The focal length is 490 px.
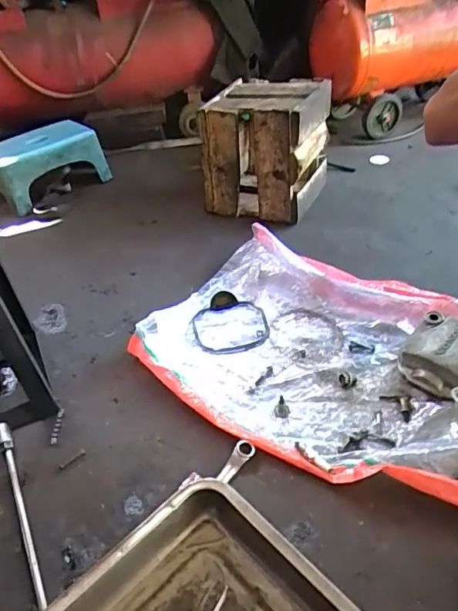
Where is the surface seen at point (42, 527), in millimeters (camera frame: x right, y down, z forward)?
(-228, 272, 595)

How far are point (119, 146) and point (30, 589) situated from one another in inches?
55.59

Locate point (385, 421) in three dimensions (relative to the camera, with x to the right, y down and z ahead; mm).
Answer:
(214, 159, 666)

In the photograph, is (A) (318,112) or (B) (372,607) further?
(A) (318,112)

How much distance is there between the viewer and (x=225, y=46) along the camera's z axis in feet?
4.25

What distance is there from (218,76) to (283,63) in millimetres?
203

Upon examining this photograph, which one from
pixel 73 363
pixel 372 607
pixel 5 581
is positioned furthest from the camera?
pixel 73 363

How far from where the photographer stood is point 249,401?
718mm

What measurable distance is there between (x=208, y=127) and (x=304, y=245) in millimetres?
317

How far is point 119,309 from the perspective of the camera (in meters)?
0.91

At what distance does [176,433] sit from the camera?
691 mm

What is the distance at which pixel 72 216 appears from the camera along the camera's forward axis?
1356 millimetres

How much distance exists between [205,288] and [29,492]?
1.476 feet

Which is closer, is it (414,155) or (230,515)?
(230,515)

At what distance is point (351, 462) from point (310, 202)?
68.2 cm

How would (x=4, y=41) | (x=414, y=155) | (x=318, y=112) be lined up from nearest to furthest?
(x=318, y=112) < (x=414, y=155) < (x=4, y=41)

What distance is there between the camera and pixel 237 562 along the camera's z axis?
20.92 inches

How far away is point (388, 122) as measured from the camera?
1378mm

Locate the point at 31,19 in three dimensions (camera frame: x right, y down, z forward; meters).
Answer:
(-0.580, -0.840, 1.428)

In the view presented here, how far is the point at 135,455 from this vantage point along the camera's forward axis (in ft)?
2.19

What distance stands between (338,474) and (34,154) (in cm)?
114.1

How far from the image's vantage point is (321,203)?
1.13 meters

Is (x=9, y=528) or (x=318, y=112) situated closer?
(x=9, y=528)
